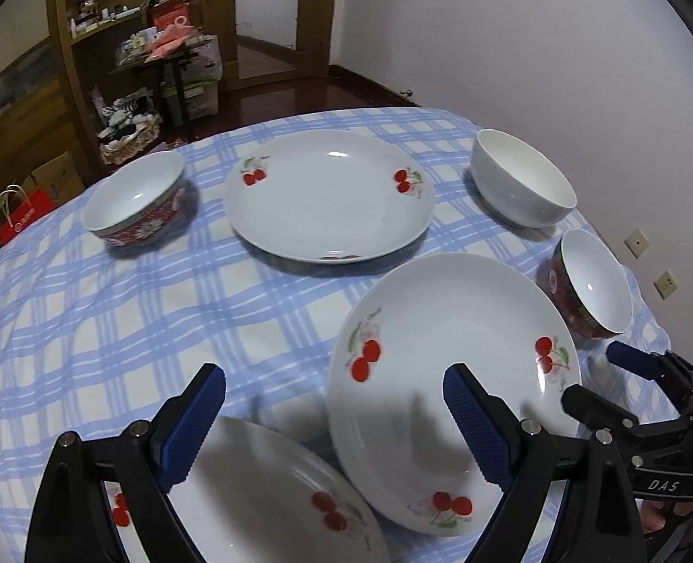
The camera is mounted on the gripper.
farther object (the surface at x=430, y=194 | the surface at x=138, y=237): the surface at x=430, y=194
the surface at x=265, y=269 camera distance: 213mm
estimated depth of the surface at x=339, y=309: 198mm
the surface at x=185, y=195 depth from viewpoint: 254mm
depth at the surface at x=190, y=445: 70mm
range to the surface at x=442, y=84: 1126mm
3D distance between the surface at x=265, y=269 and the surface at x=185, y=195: 136mm
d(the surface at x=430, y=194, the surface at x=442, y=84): 1308mm
